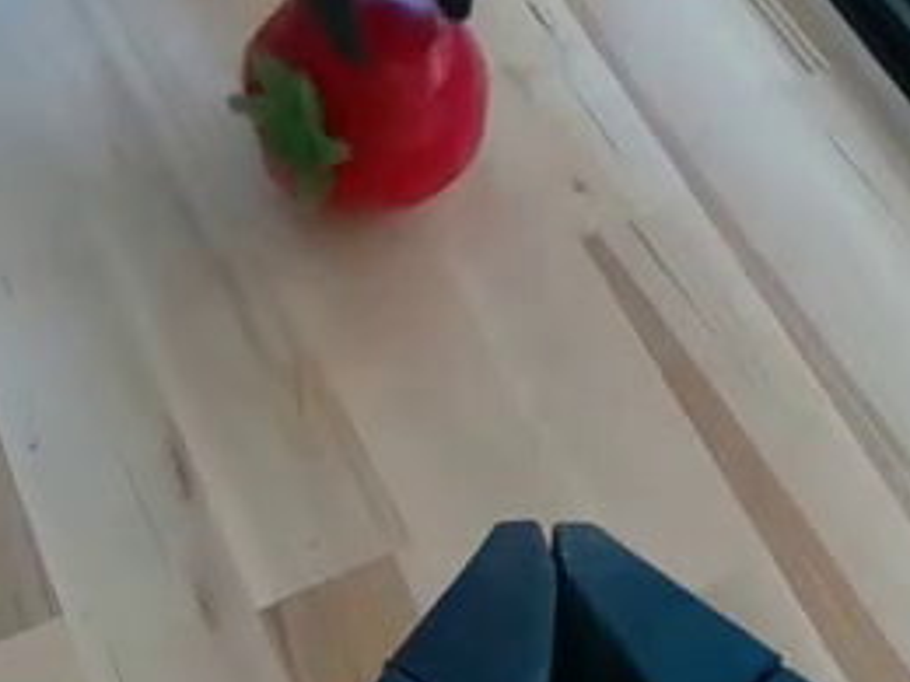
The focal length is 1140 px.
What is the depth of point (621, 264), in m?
0.352
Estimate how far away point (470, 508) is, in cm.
31.0
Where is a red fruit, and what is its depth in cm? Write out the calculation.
Pixel: (372, 127)
Edges: (266, 150), (472, 37)
Span in pixels = √((472 − 266)² + (150 − 37)²) = 235 px
True span ≈ 6.4 cm
Depth = focal length × true span ÷ span in pixels = 1140 × 6.4 ÷ 235 = 31.0 cm
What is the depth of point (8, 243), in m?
0.327
